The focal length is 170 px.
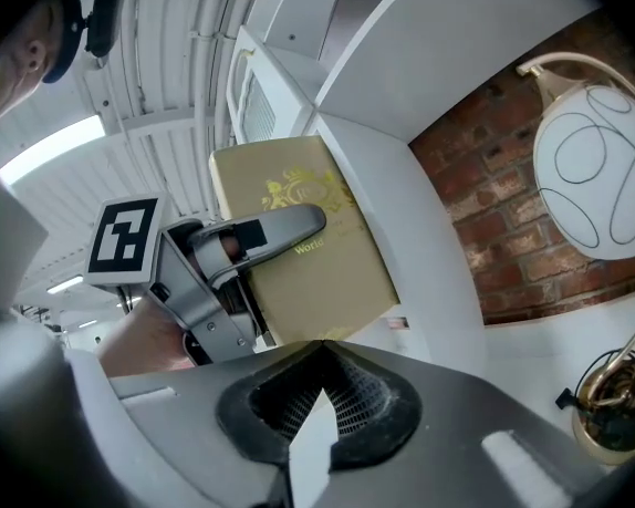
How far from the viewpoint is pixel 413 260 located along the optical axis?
0.161 m

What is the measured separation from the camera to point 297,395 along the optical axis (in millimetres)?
75

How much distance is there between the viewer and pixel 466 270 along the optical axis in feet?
0.791

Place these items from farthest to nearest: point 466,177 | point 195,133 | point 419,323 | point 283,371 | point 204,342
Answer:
point 195,133 → point 466,177 → point 419,323 → point 204,342 → point 283,371

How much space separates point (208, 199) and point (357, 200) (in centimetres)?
276.8

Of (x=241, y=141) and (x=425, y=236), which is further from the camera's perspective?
(x=241, y=141)

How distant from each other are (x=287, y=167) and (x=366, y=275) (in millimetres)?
133

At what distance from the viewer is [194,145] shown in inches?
57.77

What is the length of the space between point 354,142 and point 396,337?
508 millimetres

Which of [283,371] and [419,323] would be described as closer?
[283,371]

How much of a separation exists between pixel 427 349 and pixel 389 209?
152 millimetres

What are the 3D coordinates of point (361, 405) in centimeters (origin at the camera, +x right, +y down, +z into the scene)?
(2.2, 7.7, 6.6)

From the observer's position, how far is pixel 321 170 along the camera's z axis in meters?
0.168

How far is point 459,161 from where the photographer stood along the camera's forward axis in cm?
26.4

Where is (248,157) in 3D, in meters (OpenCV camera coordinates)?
(-0.067, -0.093, 0.143)

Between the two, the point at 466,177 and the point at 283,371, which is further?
the point at 466,177

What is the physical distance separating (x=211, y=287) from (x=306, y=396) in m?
0.091

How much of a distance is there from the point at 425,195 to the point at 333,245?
0.667 ft

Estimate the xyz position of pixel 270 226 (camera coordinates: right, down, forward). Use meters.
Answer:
(-0.034, -0.020, 0.117)

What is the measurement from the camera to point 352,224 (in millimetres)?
166

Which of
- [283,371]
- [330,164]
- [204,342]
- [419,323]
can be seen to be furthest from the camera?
[330,164]

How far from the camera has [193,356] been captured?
0.090m

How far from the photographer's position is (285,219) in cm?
12.3
